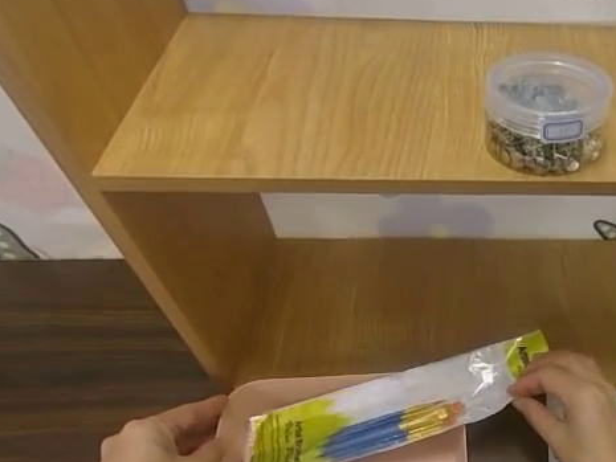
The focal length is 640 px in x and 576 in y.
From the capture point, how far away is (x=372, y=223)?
0.683 meters

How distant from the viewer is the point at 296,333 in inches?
23.83

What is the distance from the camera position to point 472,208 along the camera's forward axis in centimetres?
65.2

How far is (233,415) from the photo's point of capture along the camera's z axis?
530 millimetres

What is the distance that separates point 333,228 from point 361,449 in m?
0.280

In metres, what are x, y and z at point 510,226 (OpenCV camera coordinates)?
(0.203, -0.010, 0.649)

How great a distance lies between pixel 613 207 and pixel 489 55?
0.274m

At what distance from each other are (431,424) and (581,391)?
0.421ft

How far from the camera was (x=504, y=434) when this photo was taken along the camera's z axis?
1.627 ft

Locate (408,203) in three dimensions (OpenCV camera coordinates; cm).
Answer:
(9.9, -3.3, 66.4)

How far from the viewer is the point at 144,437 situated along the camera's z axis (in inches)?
17.56

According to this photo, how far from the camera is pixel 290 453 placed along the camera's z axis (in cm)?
50.8

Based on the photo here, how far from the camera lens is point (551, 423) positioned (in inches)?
16.11

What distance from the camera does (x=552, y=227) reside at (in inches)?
25.19

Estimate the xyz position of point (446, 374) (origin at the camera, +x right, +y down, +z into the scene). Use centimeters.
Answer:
(10.5, 12.6, 50.2)
